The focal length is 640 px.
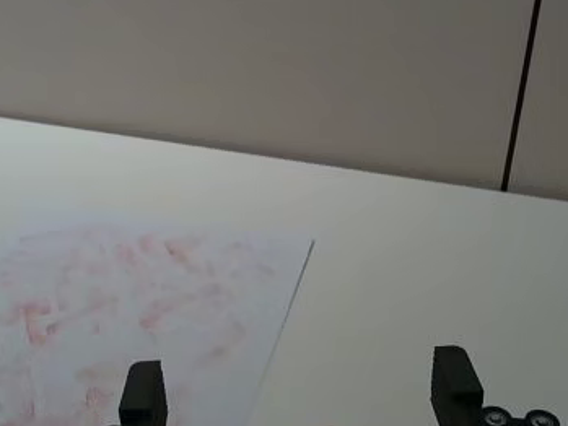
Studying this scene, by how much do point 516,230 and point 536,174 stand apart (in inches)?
3.42

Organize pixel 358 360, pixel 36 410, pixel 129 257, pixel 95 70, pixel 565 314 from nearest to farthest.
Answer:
pixel 36 410 < pixel 358 360 < pixel 565 314 < pixel 129 257 < pixel 95 70

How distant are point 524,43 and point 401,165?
137mm

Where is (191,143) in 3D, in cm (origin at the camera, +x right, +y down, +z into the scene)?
(-8.6, -6.5, 59.7)

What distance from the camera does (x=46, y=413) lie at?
0.303 meters

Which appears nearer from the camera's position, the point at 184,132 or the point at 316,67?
the point at 316,67

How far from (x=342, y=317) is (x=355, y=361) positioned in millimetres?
36

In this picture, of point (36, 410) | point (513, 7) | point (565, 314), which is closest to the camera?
point (36, 410)

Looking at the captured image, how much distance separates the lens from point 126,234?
44.0 cm

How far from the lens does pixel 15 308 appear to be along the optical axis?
0.371m

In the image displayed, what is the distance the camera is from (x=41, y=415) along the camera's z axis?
30.2 centimetres

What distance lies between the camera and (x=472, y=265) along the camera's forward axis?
41.3cm

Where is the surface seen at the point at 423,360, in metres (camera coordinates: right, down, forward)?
(0.074, 0.078, 0.337)

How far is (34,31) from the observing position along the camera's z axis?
59.4cm

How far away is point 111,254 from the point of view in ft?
1.378

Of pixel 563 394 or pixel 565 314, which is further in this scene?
pixel 565 314

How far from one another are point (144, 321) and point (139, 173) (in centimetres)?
19.0

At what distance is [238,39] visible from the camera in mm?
541

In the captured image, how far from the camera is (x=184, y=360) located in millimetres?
335

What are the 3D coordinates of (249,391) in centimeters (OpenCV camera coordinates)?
(-1.7, 8.8, 31.6)

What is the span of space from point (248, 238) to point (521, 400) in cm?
20.4

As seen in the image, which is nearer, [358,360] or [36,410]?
[36,410]

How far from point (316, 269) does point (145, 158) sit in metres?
0.214
